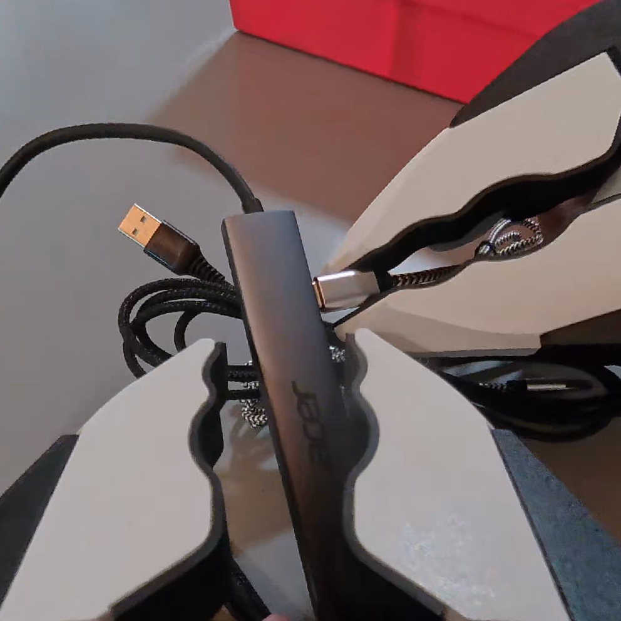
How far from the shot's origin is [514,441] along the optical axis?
0.09 m

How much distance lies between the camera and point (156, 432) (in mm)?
90

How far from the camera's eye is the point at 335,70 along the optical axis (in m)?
0.39

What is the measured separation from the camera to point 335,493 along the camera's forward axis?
12.0 cm

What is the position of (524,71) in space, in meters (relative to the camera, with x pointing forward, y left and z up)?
(0.148, -0.056, 0.062)

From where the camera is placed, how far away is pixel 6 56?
39.6 centimetres

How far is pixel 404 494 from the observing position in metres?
0.08

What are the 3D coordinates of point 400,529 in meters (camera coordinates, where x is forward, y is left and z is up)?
(0.071, -0.013, -0.033)

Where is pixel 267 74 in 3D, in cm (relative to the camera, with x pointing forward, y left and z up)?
(38.5, 3.3, 16.2)

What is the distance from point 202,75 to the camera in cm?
38.4

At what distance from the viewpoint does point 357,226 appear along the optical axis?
15.6cm

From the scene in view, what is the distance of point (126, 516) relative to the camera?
0.07m

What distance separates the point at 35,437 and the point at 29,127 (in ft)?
0.75
